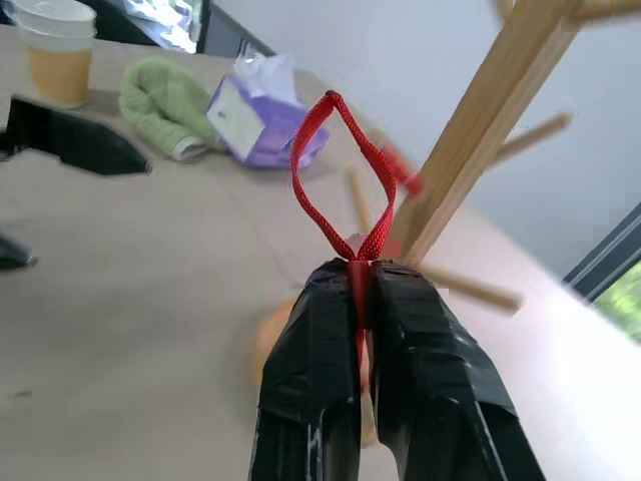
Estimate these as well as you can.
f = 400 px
Weighing the surface at column 428, row 309 against the surface at column 272, row 101 for camera distance, the nearer is the surface at column 428, row 309.
Looking through the camera, the surface at column 137, row 76 is about 431 mm away.
The Euclidean distance from the surface at column 467, row 141 to the surface at column 273, row 268 measures 240 mm.
From the viewpoint of this photo, the surface at column 467, row 141 is 177 mm away.
In the depth comparison of the surface at column 273, row 268 and the surface at column 172, row 128, the closer one is the surface at column 273, row 268.
The z-distance from the camera to the surface at column 203, row 109 is 462 mm.
